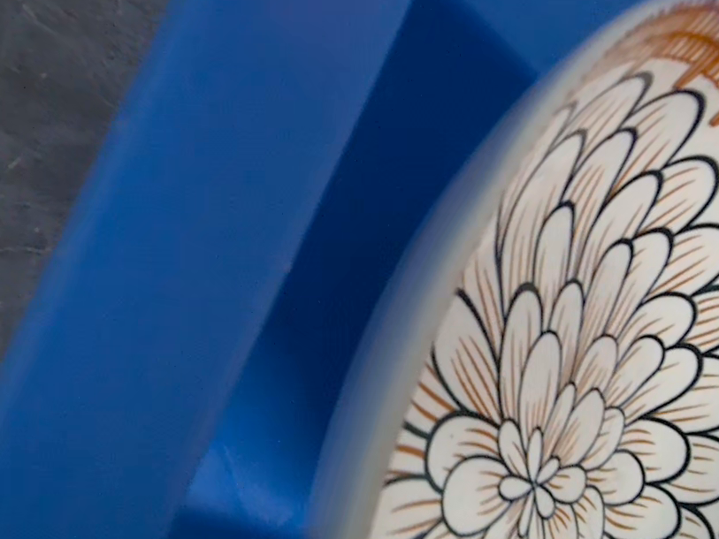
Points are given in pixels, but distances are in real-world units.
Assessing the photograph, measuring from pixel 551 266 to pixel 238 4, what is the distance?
113 millimetres

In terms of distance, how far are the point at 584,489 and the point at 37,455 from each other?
0.177 meters

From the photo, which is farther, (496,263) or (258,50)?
(496,263)

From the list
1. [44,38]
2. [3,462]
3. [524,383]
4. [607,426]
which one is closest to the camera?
[3,462]

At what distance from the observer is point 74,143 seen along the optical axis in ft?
0.437

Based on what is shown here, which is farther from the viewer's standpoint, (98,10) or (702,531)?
(702,531)

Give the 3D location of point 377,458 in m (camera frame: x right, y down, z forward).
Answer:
(0.002, 0.020, 0.067)

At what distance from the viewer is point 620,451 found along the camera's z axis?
0.635 ft

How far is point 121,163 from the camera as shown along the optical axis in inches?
1.96

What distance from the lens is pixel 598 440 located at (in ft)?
0.612

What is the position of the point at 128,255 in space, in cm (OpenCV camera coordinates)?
(-2.0, -0.1, 5.0)

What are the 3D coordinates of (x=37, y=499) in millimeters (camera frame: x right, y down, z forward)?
(-28, 19, 49)

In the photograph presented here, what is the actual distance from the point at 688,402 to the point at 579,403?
0.045 metres

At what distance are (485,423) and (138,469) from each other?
0.111m

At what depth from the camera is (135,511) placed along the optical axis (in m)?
0.053

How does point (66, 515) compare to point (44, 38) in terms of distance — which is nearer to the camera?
point (66, 515)

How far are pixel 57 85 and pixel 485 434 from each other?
129mm

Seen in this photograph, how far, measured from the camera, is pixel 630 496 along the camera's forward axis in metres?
0.201

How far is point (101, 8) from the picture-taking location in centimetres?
13.3

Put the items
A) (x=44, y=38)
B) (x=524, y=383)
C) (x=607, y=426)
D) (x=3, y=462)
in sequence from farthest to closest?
1. (x=607, y=426)
2. (x=524, y=383)
3. (x=44, y=38)
4. (x=3, y=462)

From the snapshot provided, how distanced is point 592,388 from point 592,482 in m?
0.033

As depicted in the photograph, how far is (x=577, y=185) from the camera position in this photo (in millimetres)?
142

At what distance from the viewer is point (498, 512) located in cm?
16.2
